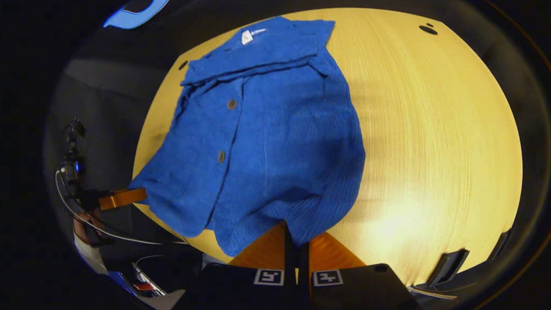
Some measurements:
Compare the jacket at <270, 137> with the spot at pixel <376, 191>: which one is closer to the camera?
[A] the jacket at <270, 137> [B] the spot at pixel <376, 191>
[B] the spot at pixel <376, 191>
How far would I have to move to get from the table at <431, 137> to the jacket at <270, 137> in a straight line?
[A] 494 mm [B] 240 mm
[B] 240 mm
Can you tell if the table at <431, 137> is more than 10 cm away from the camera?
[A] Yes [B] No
[A] Yes
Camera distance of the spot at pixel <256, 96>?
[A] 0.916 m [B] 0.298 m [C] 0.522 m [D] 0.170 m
[B] 0.298 m
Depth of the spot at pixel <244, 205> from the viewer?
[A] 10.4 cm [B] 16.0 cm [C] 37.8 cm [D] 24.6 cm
[D] 24.6 cm
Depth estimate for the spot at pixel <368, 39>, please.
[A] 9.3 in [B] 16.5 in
[A] 9.3 in
